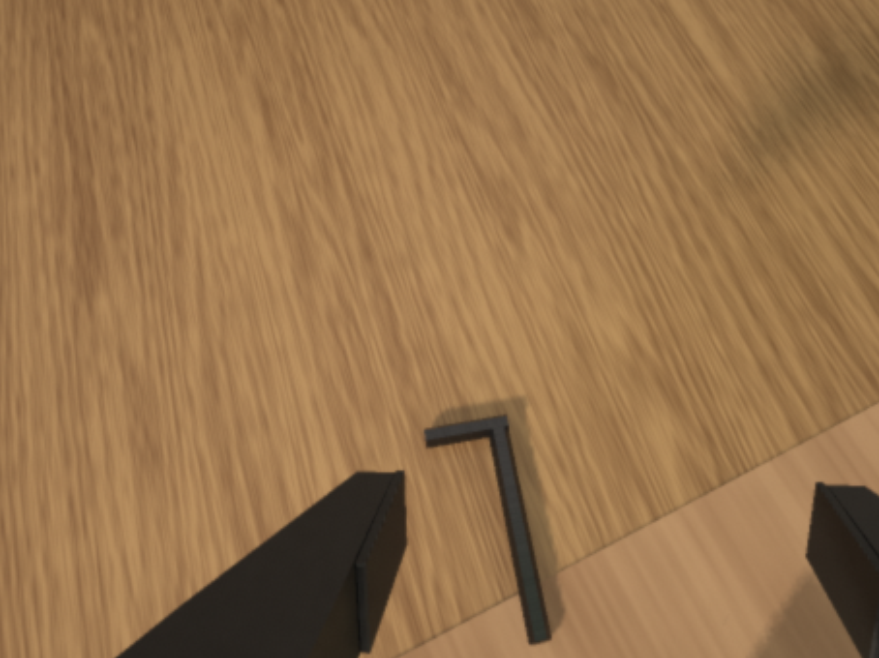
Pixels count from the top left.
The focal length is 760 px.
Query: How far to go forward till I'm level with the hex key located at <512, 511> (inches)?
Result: About 3.7 inches, forward only.
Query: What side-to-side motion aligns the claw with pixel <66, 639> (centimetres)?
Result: It's 14.3 centimetres to the left.
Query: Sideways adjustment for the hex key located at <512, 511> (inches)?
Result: Maybe 0.8 inches to the left.
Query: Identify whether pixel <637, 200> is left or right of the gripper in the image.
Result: That's right.
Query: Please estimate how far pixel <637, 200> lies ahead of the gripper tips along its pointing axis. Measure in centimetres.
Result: 19.2 centimetres along the approach axis.
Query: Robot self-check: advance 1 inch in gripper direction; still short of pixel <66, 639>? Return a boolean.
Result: True
